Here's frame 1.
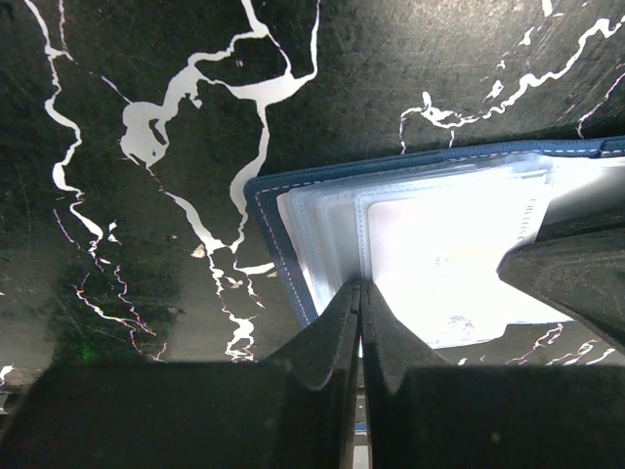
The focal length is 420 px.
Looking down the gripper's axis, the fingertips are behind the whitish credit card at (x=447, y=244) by 0.6 cm.
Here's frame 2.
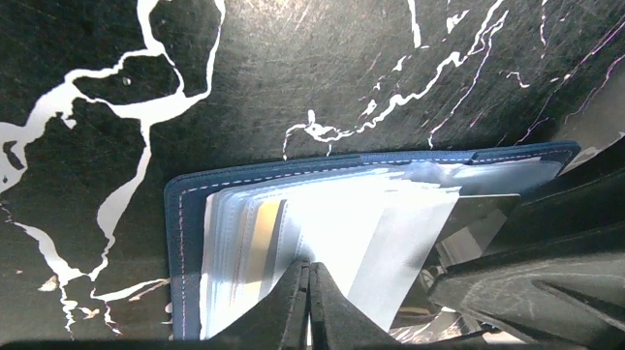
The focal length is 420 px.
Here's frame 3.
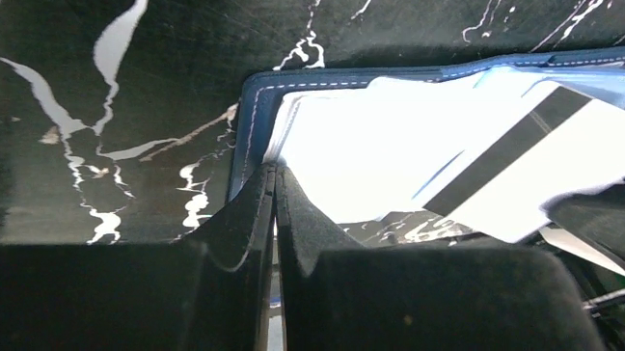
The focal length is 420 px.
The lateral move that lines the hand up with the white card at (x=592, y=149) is 11.6 cm to the right.
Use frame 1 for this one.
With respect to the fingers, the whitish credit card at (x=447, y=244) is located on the right.
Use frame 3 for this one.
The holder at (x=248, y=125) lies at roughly 12.3 cm from the camera.
